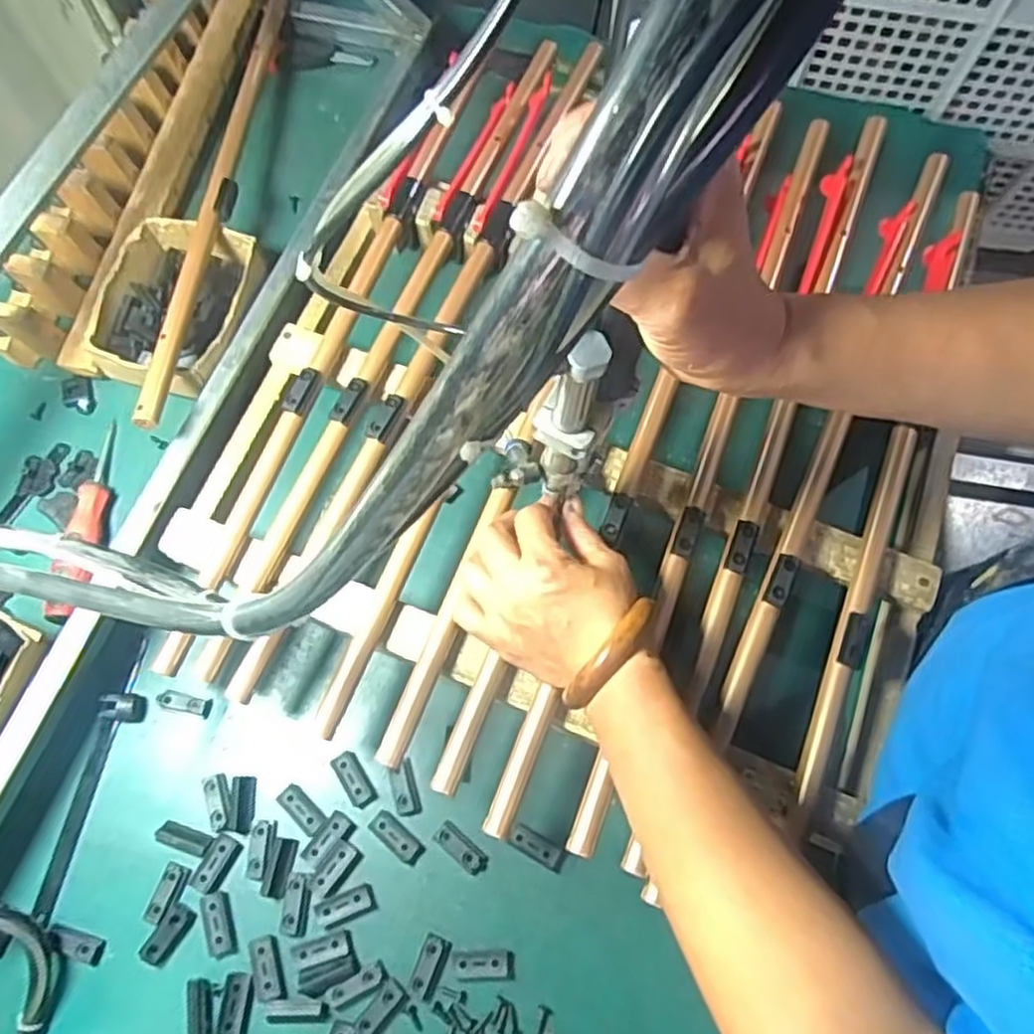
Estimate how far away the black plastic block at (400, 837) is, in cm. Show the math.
Endpoints: (374, 816), (418, 858)
True size: about 3.9 cm
Size in the image = sqrt((418 - 374)^2 + (858 - 816)^2) = 61 px
Focal length: about 760 px
Depth = focal length * true size / size in the image = 760 * 3.9 / 61 = 48.6 cm
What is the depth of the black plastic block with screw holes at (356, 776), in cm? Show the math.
Endpoints: (339, 754), (368, 805)
True size: about 3.9 cm
Size in the image = sqrt((368 - 339)^2 + (805 - 754)^2) = 59 px
Depth = focal length * true size / size in the image = 760 * 3.9 / 59 = 50.2 cm
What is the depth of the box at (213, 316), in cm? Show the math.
Endpoints: (222, 226), (138, 388)
True size: about 14.6 cm
Size in the image = sqrt((222 - 138)^2 + (388 - 226)^2) = 182 px
Depth = focal length * true size / size in the image = 760 * 14.6 / 182 = 61.0 cm
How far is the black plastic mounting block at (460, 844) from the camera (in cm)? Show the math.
Endpoints: (439, 827), (484, 870)
True size: about 4.1 cm
Size in the image = sqrt((484 - 439)^2 + (870 - 827)^2) = 62 px
Depth = focal length * true size / size in the image = 760 * 4.1 / 62 = 50.3 cm
